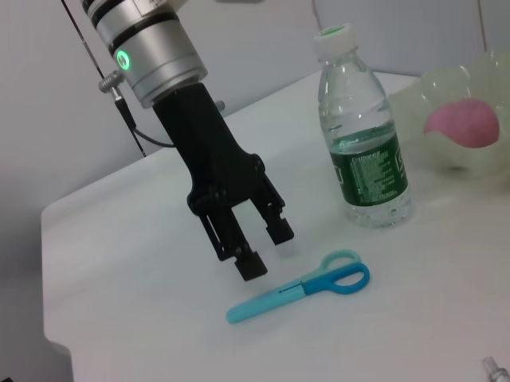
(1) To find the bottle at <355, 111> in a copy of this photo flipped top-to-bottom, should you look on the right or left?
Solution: right
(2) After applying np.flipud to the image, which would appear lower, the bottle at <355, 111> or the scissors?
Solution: the bottle
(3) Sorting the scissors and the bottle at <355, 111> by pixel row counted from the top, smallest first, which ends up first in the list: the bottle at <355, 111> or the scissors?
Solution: the bottle
